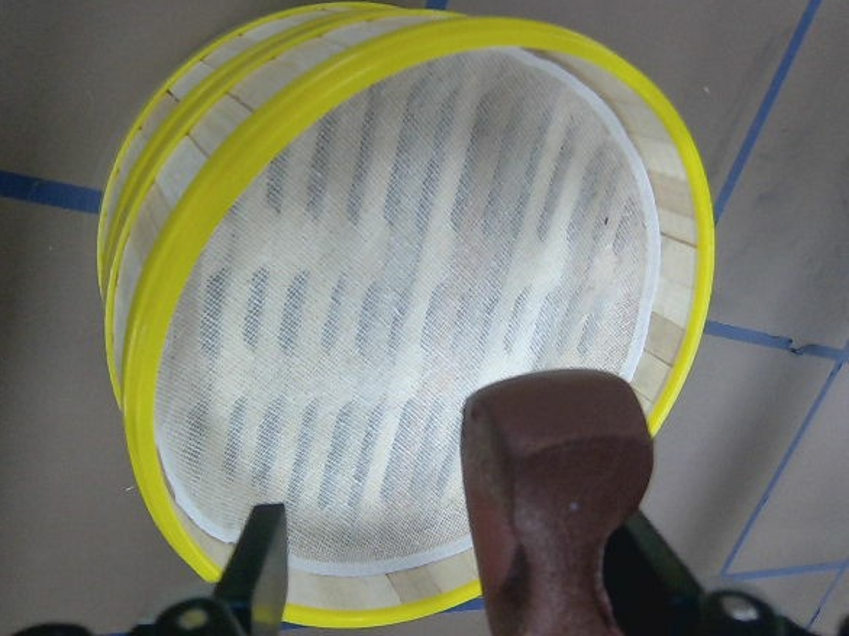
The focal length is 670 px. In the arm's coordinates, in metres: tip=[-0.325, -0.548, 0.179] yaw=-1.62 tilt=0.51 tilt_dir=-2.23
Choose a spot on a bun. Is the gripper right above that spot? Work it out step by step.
Bun: at (559, 506)
Spot straight below the gripper: (311, 358)
Gap right in the image ~ 0.013 m
Gap up in the image ~ 0.023 m, ignoring height (the point only appears below the landing spot because of the viewpoint)
Image right, in the arm's axes = (cos(yaw), sin(yaw)) = (cos(-1.62), sin(-1.62)) = (-0.049, -0.999)
Image up, in the arm's axes = (-sin(yaw), cos(yaw)) = (0.999, -0.049)
Move = gap right * image right + gap up * image up = 0.013 * (-0.049, -0.999) + 0.023 * (0.999, -0.049) = (0.022, -0.014) m
Target = tip + move = (-0.325, -0.548) + (0.022, -0.014) = (-0.303, -0.562) m
Distance to move = sqrt(0.022**2 + (-0.014)**2) = 0.026 m
Lined up (within 0.02 m)? 0.026 >= 0.02, so no
